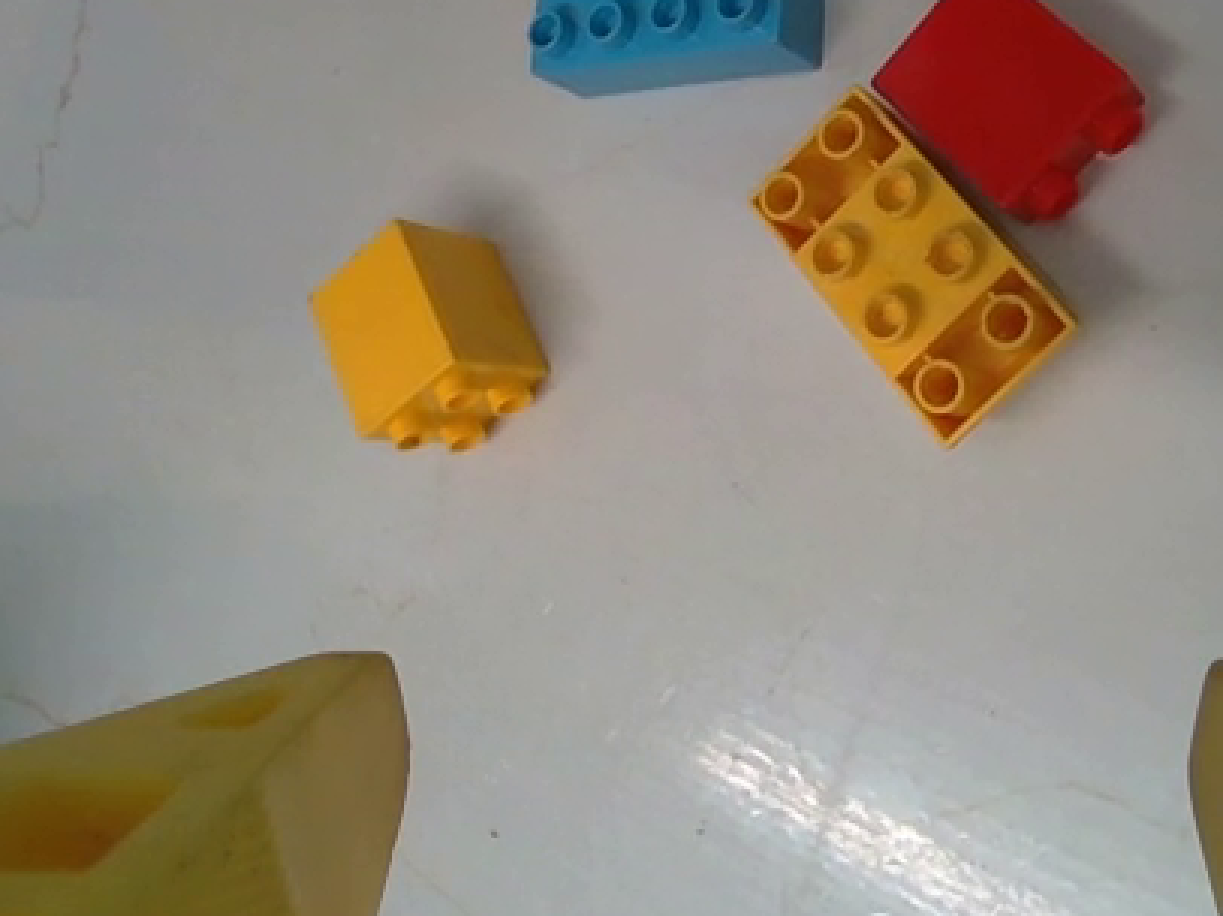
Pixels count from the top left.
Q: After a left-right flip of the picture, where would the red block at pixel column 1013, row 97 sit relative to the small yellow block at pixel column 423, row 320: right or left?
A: left
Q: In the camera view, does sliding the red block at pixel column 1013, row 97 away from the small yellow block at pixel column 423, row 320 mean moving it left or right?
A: right
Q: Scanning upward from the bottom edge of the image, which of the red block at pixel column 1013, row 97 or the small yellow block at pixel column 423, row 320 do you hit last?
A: the red block
